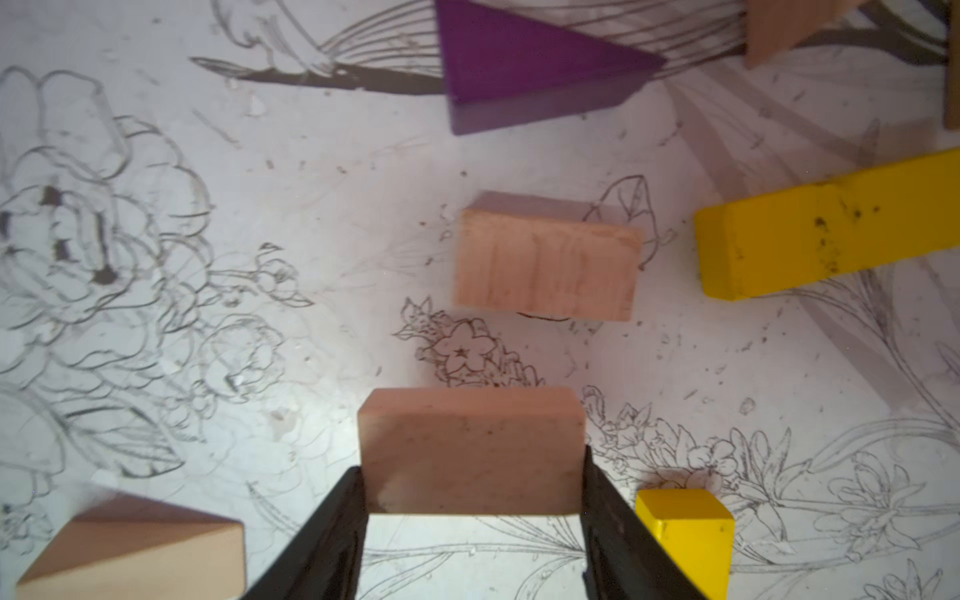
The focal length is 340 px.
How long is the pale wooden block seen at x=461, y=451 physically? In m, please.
0.059 m

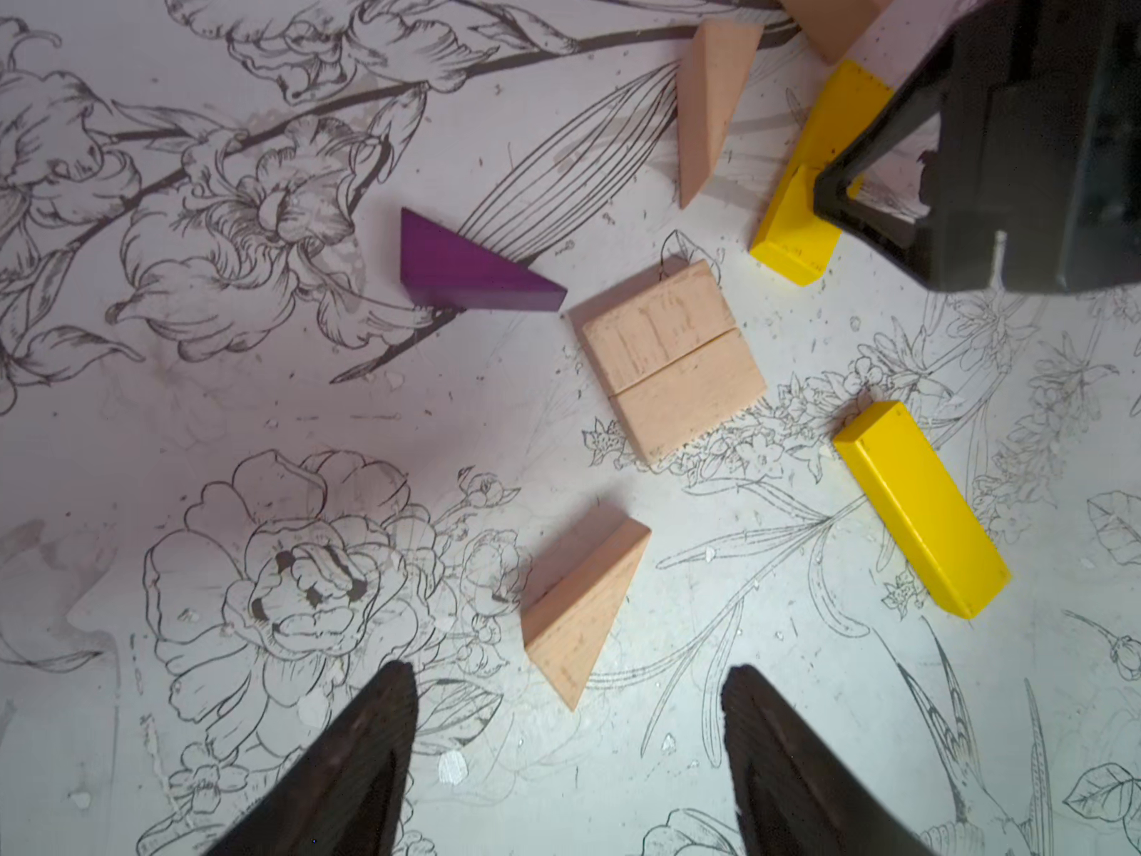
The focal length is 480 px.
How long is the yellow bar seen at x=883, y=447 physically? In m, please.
0.096 m

